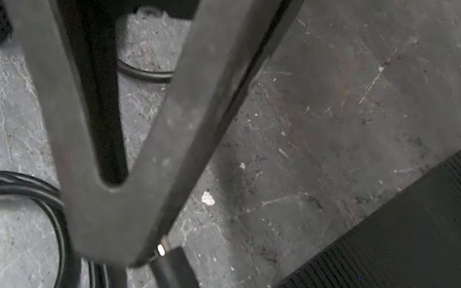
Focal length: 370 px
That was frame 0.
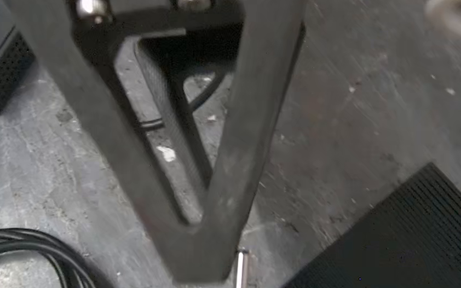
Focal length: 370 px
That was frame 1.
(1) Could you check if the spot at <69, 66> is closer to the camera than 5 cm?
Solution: No
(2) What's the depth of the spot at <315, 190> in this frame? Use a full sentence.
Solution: Along the camera's viewing axis, the spot at <315, 190> is 23.3 cm out.
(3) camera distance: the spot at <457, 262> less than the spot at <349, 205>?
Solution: Yes
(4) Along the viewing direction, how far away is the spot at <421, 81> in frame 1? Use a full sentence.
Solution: The distance between the lens and the spot at <421, 81> in frame 1 is 28.3 cm.
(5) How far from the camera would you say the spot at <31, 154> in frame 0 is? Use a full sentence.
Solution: The z-distance from the camera to the spot at <31, 154> in frame 0 is 18.7 cm.
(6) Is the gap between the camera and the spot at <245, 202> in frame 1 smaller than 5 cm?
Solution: No
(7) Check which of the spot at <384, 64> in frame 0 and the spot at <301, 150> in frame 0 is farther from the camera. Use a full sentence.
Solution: Between the spot at <384, 64> in frame 0 and the spot at <301, 150> in frame 0, the more distant from the lens is the spot at <384, 64> in frame 0.
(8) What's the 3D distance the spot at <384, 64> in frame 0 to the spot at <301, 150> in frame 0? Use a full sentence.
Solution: Measured point to point, the spot at <384, 64> in frame 0 and the spot at <301, 150> in frame 0 are 9.8 cm apart.
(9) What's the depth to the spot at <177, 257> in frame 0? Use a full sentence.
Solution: Seen from the camera, the spot at <177, 257> in frame 0 lies at a depth of 7.6 cm.
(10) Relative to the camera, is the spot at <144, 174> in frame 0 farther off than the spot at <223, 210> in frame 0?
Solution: No
